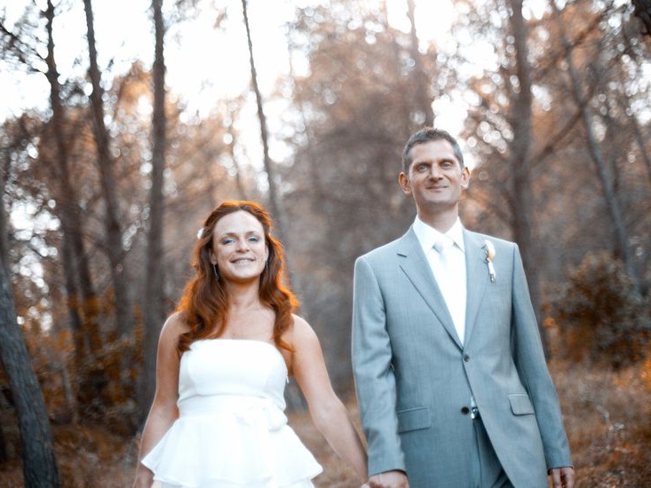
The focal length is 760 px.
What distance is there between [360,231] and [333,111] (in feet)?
11.0

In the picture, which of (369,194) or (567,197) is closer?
(369,194)

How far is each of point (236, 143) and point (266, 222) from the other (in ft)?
56.9

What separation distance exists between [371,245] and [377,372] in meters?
17.4

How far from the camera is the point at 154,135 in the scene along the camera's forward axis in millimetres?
11171

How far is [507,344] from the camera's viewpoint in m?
3.30

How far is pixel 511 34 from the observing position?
12379 mm

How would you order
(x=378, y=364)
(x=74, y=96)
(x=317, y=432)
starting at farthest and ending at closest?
1. (x=74, y=96)
2. (x=317, y=432)
3. (x=378, y=364)

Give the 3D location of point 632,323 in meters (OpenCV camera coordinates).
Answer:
(5.70, 1.47, 14.01)

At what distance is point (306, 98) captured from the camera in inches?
874

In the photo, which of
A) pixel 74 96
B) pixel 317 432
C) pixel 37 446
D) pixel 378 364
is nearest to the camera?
pixel 378 364

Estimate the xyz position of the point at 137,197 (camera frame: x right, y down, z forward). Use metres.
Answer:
(-4.65, -1.15, 18.87)

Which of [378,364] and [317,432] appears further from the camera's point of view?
[317,432]

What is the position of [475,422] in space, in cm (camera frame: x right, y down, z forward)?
(62, 73, 311)

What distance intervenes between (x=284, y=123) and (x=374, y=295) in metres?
20.7

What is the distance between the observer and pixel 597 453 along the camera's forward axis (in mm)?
6572

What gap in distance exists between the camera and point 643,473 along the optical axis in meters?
5.71

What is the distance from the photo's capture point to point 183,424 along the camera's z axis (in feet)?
11.8

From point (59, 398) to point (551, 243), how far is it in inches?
657

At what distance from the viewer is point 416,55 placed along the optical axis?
48.4ft

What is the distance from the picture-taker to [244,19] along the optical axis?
46.2ft

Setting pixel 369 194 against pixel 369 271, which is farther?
pixel 369 194

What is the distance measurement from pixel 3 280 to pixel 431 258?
16.1ft
